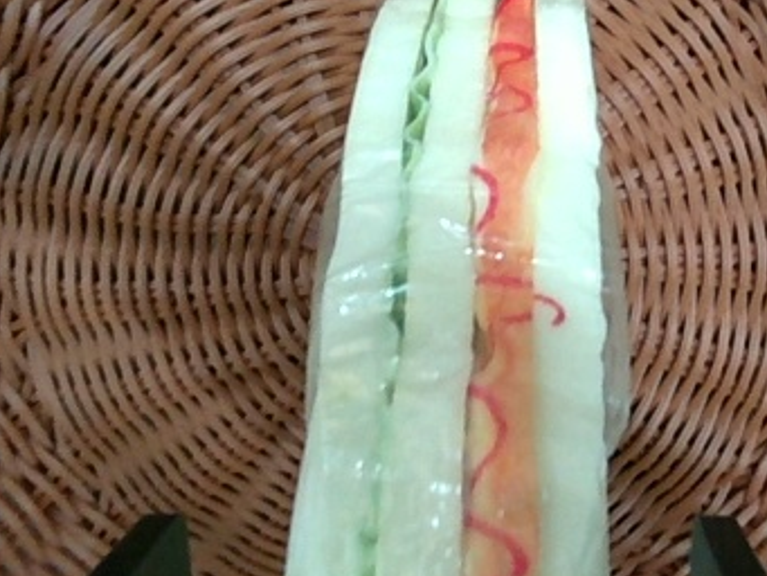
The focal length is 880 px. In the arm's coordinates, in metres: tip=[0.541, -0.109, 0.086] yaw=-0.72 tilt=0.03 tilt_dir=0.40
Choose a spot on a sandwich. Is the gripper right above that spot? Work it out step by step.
Sandwich: pixel (464, 379)
Spot straight below the gripper: (447, 531)
Offset right in the image: about 0.004 m
Offset up in the image: about 0.034 m
Image right, in the arm's axes = (cos(yaw), sin(yaw)) = (cos(-0.72), sin(-0.72)) = (0.752, -0.659)
Image up, in the arm's axes = (-sin(yaw), cos(yaw)) = (0.659, 0.752)
Move = offset right * image right + offset up * image up = 0.004 * (0.752, -0.659) + 0.034 * (0.659, 0.752) = (0.025, 0.023) m
New position = tip + move = (0.541, -0.109) + (0.025, 0.023) = (0.566, -0.086) m
Length of the move = sqrt(0.025^2 + 0.023^2) = 0.034 m
Lined up (within 0.02 m)? 0.034 >= 0.02, so no
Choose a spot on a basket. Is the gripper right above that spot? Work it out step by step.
Basket: pixel (59, 151)
Spot straight below the gripper: (447, 531)
Offset right in the image: about -0.103 m
Offset up in the image: about 0.071 m
Image right, in the arm's axes = (cos(yaw), sin(yaw)) = (cos(-0.72), sin(-0.72)) = (0.752, -0.659)
Image up, in the arm's axes = (-sin(yaw), cos(yaw)) = (0.659, 0.752)
Move = offset right * image right + offset up * image up = -0.103 * (0.752, -0.659) + 0.071 * (0.659, 0.752) = (-0.031, 0.121) m
New position = tip + move = (0.541, -0.109) + (-0.031, 0.121) = (0.510, 0.012) m
Length of the move = sqrt((-0.031)^2 + 0.121^2) = 0.125 m
Lined up (within 0.02 m)? 0.125 >= 0.02, so no
